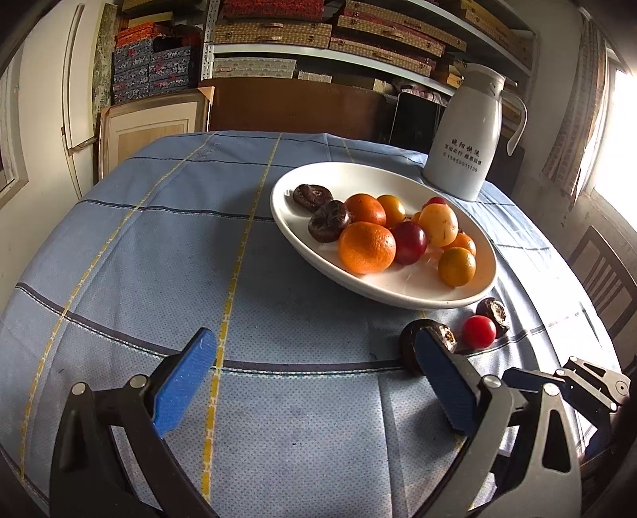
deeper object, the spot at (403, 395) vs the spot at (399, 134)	The spot at (399, 134).
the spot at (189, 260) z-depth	19.8 cm.
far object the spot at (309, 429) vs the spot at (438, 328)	The spot at (438, 328).
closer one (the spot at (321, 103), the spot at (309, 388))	The spot at (309, 388).
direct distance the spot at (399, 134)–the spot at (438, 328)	113.1 cm.
